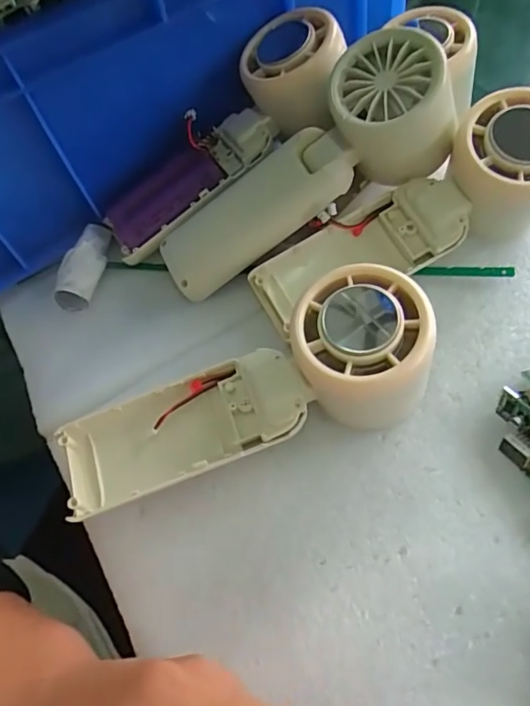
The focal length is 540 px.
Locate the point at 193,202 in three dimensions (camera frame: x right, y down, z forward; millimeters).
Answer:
(-39, -82, 288)

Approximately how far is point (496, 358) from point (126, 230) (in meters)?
0.201

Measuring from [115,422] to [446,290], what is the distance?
17.1 centimetres

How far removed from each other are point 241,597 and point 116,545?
0.060 m

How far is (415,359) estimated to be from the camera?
19.7 cm

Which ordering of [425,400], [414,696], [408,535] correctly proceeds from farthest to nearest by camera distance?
[425,400], [408,535], [414,696]

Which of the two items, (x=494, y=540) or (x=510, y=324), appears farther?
(x=510, y=324)

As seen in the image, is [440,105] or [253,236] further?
[253,236]

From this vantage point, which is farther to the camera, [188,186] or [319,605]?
[188,186]

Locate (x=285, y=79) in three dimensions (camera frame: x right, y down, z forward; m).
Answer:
(0.010, -0.137, 0.261)

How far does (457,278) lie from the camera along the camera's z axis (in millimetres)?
269

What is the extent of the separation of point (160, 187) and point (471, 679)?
0.263 metres

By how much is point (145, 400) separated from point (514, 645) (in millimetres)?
169

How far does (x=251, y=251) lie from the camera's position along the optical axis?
270mm

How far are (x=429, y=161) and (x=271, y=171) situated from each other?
7.8cm

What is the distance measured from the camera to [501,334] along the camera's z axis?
25.6 centimetres

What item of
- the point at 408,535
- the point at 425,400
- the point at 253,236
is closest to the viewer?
the point at 408,535

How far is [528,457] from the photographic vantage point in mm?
219

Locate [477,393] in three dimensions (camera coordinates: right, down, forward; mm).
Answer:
(96, 18, 243)

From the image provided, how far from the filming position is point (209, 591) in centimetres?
22.4

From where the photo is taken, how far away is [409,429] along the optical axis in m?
0.239

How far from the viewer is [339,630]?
208 millimetres

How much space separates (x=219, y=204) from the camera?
11.06 inches
